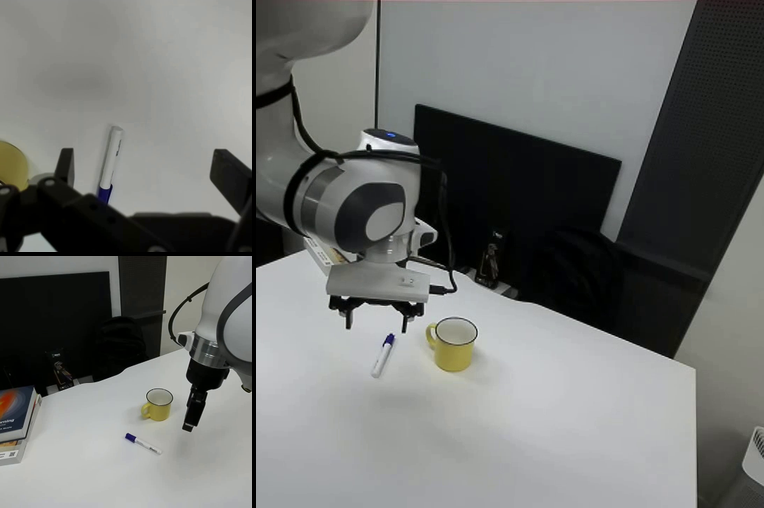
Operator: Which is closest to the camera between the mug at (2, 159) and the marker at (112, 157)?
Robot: the mug
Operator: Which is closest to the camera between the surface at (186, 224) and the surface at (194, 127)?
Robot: the surface at (186, 224)
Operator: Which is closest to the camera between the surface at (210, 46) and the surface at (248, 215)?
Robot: the surface at (248, 215)
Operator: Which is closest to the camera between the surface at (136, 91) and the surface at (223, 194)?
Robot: the surface at (223, 194)
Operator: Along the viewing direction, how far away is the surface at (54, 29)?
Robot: approximately 28.6 centimeters
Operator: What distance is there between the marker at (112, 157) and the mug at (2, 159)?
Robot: approximately 14.6 centimeters
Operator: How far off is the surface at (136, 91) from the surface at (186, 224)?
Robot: approximately 25.2 centimeters
